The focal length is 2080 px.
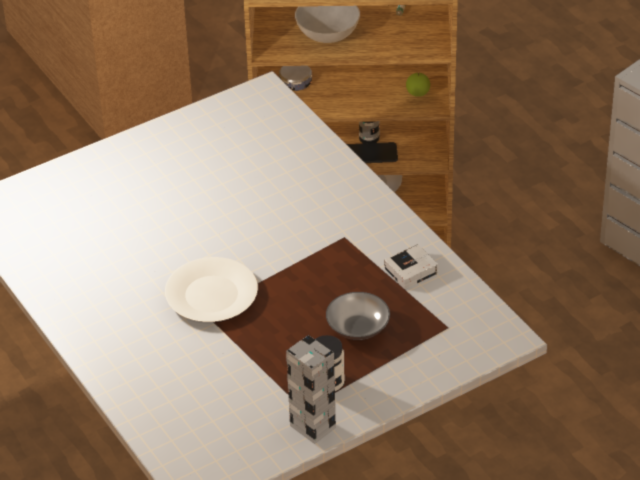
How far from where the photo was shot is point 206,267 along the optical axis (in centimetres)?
438.1

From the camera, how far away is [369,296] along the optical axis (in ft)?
14.031

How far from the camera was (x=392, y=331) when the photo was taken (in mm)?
4245

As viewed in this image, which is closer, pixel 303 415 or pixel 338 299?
pixel 303 415

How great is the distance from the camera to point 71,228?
4.501 metres

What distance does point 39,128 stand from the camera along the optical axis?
6.167 m

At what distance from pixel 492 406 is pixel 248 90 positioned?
1089 millimetres

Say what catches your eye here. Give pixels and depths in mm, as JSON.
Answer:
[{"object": "bowl", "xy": [357, 315], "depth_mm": 4276}]

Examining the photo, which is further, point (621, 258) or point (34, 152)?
point (34, 152)

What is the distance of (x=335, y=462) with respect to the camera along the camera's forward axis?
5179 mm

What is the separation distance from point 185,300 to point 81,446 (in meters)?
1.051

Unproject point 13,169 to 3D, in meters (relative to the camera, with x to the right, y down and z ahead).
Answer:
(-0.891, -0.205, 6.032)

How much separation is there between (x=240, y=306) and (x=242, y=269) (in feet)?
0.354

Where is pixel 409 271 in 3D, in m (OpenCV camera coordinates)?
(0.187, 0.066, 4.336)

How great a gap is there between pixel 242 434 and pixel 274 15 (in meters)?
1.585

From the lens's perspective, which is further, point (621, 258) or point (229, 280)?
point (621, 258)

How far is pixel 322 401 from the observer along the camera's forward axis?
3.970m

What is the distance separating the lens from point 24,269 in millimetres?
4409
